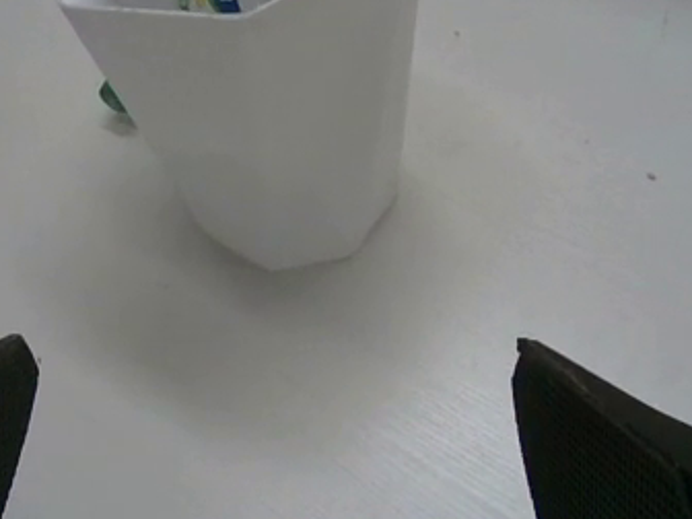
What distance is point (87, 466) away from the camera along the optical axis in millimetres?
544

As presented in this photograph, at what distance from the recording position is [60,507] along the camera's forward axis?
0.531 metres

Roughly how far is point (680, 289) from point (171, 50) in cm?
39.2

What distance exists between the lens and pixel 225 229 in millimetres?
575

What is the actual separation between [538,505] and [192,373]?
0.459 m

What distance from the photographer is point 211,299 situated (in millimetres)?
598

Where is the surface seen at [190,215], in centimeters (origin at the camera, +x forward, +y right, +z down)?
(63.6, -12.4, -3.5)

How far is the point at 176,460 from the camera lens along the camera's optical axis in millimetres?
541

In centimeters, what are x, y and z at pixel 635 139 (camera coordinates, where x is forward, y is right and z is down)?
(63.7, 22.4, -9.3)

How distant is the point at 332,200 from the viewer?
522 millimetres

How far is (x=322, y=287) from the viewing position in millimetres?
595

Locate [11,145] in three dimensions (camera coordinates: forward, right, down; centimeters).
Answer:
(68.8, -29.2, -10.0)

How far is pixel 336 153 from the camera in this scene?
0.476 meters

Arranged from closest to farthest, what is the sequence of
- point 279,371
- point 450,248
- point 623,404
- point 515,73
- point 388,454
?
point 623,404, point 388,454, point 279,371, point 450,248, point 515,73

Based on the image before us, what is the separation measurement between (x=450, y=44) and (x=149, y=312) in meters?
0.341

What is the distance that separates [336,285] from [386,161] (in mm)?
107

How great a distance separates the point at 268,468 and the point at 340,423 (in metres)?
0.057

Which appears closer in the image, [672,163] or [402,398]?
[402,398]

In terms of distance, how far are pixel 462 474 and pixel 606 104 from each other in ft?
1.061

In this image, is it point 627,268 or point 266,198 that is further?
point 627,268

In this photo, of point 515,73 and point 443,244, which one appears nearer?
point 443,244

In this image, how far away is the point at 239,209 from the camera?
1.707ft

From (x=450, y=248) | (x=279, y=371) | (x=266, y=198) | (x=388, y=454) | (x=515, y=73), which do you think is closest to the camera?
(x=266, y=198)
